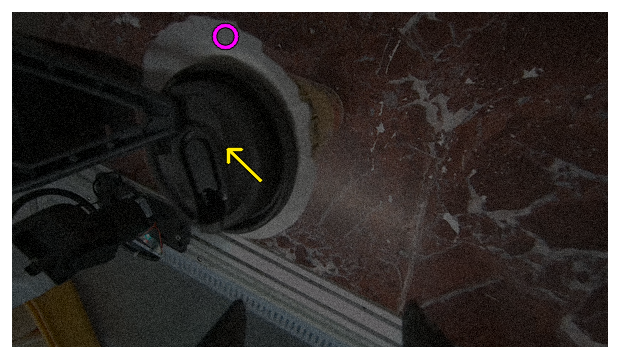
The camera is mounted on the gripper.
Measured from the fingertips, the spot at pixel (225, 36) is 12.1 cm away.
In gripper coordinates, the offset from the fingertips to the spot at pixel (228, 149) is 4.7 cm to the left, 4.4 cm up and 4.6 cm forward.
